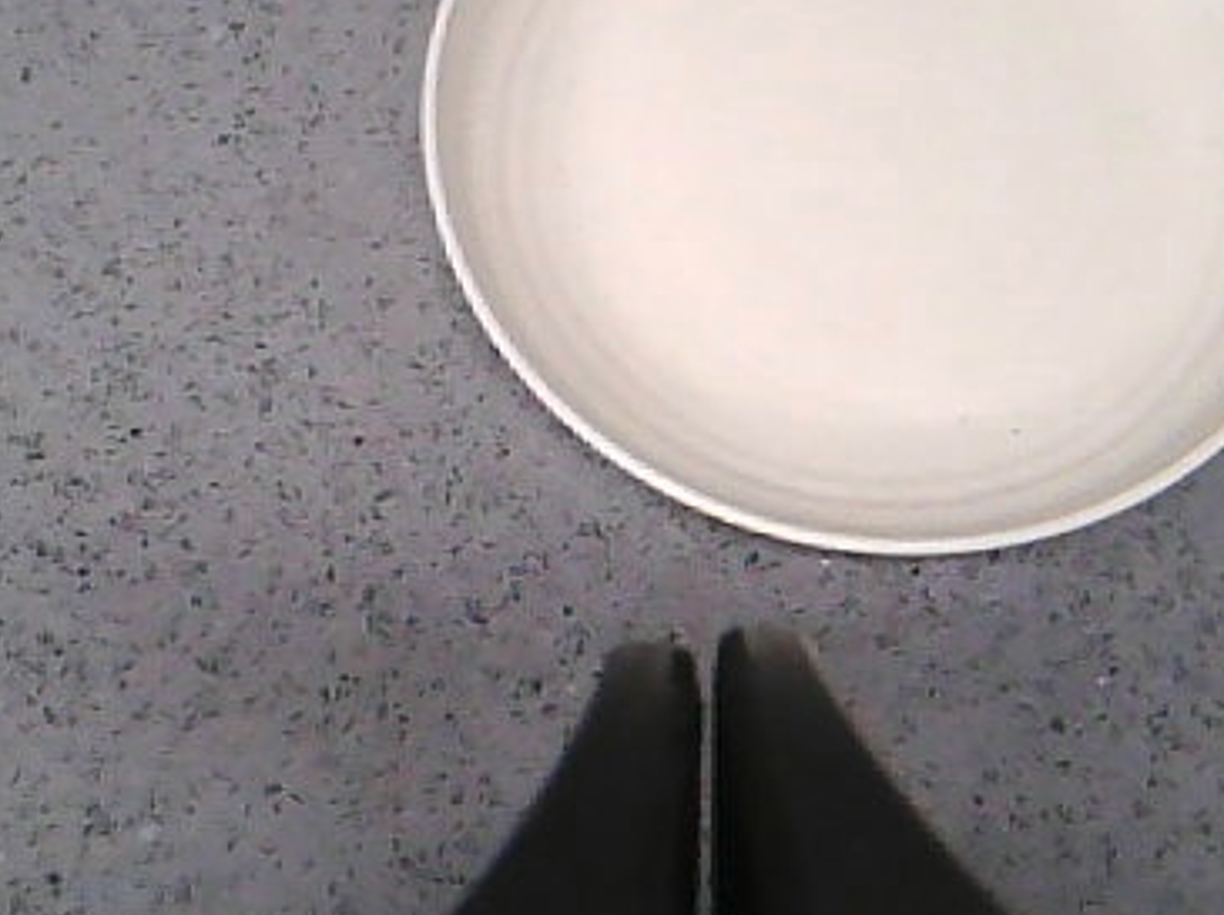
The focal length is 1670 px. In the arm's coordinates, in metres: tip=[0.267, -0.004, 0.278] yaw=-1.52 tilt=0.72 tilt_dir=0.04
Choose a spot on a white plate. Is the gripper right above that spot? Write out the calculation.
White plate: pixel (890, 118)
Going straight down, the gripper lands at: (664, 868)
Gap right in the image ~ 0.049 m
Gap up in the image ~ 0.159 m
Image right, in the arm's axes = (cos(yaw), sin(yaw)) = (cos(-1.52), sin(-1.52)) = (0.051, -0.999)
Image up, in the arm's axes = (-sin(yaw), cos(yaw)) = (0.999, 0.051)
Move = gap right * image right + gap up * image up = 0.049 * (0.051, -0.999) + 0.159 * (0.999, 0.051) = (0.161, -0.041) m
New position = tip + move = (0.267, -0.004) + (0.161, -0.041) = (0.428, -0.045) m
Distance to move = sqrt(0.161**2 + (-0.041)**2) = 0.166 m
Lined up (within 0.02 m)? 0.166 >= 0.02, so no
